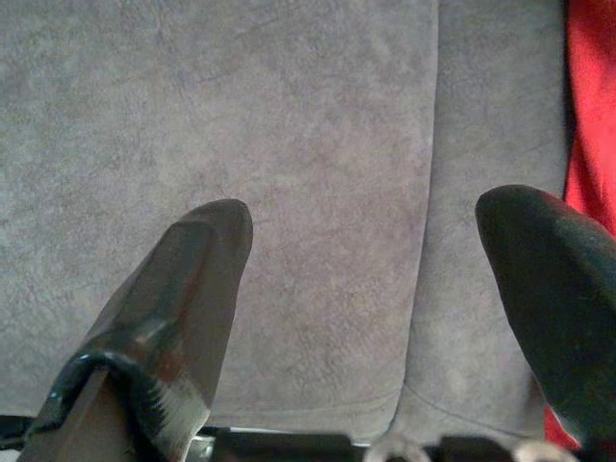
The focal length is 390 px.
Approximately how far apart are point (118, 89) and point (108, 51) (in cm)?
2.6

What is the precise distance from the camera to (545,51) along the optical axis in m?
0.310

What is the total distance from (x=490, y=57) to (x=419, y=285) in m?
0.192

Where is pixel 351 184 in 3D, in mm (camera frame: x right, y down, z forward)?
(31, -25, 265)

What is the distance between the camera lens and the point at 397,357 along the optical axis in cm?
28.7

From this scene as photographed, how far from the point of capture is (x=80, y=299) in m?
0.229

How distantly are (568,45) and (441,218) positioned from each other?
171 mm

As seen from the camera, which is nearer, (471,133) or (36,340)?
(36,340)

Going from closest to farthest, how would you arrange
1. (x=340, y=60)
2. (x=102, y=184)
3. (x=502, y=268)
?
(x=502, y=268), (x=102, y=184), (x=340, y=60)

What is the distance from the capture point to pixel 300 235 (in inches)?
9.99

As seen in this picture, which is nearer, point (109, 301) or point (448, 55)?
point (109, 301)

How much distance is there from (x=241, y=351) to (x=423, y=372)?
0.453 ft

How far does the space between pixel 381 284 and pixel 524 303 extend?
19.8 centimetres

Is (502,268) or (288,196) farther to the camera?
(288,196)

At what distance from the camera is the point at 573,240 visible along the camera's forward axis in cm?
6.7

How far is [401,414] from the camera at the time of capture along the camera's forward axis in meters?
0.297

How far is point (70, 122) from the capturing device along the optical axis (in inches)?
8.98

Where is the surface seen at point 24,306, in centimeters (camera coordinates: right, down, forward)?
(-16.4, 5.0, 22.6)

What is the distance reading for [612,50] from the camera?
0.267 metres

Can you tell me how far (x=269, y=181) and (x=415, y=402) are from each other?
0.203 m

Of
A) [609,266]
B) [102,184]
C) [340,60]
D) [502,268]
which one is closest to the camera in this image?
[609,266]

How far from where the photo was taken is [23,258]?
0.728 feet

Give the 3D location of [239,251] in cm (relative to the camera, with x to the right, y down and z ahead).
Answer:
(-1.5, 0.7, 8.7)
